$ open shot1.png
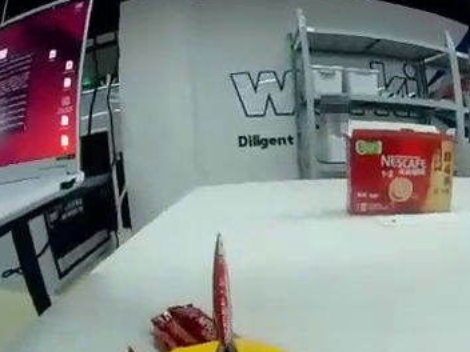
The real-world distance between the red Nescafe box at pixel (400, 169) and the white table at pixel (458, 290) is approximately 32.7 centimetres.
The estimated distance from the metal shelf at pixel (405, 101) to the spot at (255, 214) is 211.2 centimetres.
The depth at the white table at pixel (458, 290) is 20.9 centimetres.
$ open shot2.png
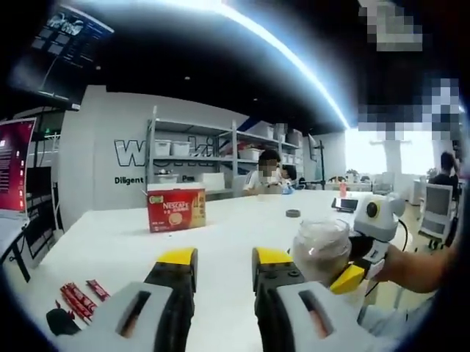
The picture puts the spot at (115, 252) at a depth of 33.7 centimetres.
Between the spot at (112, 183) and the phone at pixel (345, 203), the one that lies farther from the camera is the spot at (112, 183).
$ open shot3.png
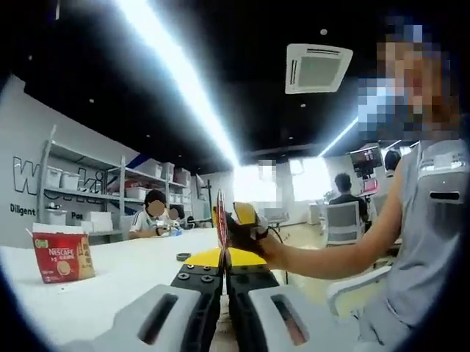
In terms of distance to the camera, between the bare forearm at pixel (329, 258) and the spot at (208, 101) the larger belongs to the spot at (208, 101).
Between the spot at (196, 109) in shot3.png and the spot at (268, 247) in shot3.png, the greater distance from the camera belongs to the spot at (196, 109) in shot3.png.
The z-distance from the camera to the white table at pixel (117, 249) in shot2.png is 35.4 centimetres.
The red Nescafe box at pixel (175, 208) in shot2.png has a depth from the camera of 58.4 centimetres.
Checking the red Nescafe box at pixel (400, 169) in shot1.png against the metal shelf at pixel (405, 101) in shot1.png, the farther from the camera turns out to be the metal shelf.
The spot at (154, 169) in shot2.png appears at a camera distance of 252.8 centimetres.
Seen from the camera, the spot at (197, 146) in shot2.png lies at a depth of 305.6 centimetres.
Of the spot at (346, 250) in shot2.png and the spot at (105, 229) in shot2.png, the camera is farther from the spot at (105, 229) in shot2.png.
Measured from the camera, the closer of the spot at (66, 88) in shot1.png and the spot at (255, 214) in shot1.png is the spot at (66, 88) in shot1.png.
